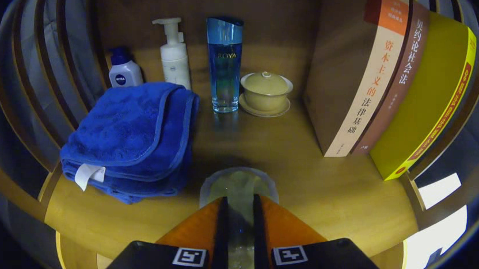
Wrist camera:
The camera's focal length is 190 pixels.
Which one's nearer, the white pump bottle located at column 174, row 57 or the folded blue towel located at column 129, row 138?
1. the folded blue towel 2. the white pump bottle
1. the folded blue towel
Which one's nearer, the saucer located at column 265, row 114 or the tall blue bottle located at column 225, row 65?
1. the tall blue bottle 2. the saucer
1. the tall blue bottle
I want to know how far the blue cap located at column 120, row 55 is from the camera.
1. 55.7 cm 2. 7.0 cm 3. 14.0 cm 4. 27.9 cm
4. 27.9 cm
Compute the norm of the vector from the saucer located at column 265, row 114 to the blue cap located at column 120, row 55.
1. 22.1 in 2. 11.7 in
2. 11.7 in
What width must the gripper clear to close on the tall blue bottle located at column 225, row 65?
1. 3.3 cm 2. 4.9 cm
2. 4.9 cm
